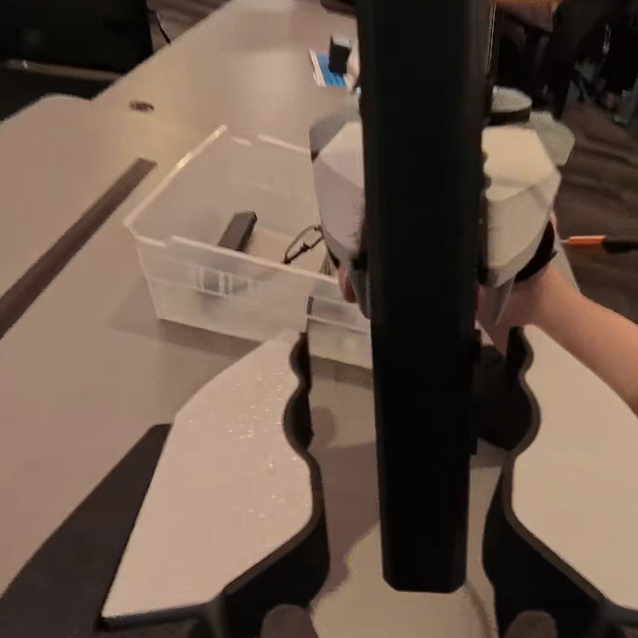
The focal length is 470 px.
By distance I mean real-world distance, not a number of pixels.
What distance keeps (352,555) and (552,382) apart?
27.2cm

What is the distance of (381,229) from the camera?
0.10 m

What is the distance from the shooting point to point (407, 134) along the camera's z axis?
3.62 inches

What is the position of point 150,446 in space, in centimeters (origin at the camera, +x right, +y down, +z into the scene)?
(-2.9, 2.3, 9.1)

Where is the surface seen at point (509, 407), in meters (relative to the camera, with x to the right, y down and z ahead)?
(0.179, 0.083, 0.409)

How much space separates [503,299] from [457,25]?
0.10 meters

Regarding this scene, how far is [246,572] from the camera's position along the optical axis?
0.214 ft

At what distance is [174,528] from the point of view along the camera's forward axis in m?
0.07

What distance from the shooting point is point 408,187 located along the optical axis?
0.10 metres

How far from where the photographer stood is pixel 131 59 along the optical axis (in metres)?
1.49

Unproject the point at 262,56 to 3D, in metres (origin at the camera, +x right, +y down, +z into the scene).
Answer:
(-0.104, -0.577, 1.168)

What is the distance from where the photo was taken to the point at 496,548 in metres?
0.07

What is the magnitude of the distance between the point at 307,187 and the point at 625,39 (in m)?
4.56

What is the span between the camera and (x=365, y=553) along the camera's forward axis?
1.052 feet

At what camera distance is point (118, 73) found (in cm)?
151.1
